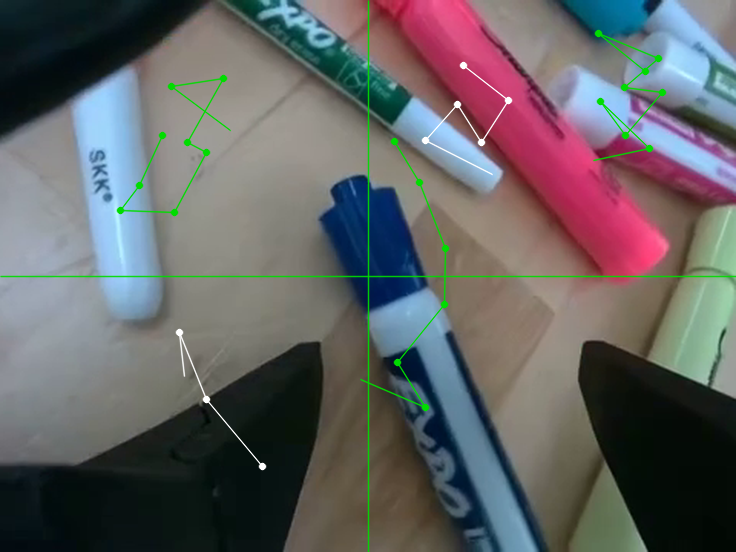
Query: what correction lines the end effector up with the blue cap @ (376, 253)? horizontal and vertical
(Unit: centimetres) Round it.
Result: left 2 cm, then up 3 cm
